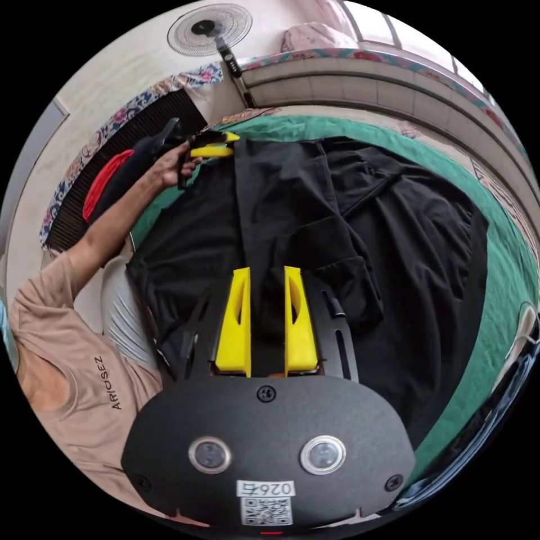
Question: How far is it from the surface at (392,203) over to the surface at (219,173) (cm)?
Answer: 48.5 cm

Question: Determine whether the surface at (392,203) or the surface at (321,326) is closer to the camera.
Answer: the surface at (321,326)

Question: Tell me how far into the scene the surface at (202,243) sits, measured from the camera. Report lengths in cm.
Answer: 34.3 cm

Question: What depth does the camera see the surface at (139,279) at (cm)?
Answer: 33.4 cm

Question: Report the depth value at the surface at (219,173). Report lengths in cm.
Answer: 43.2 cm

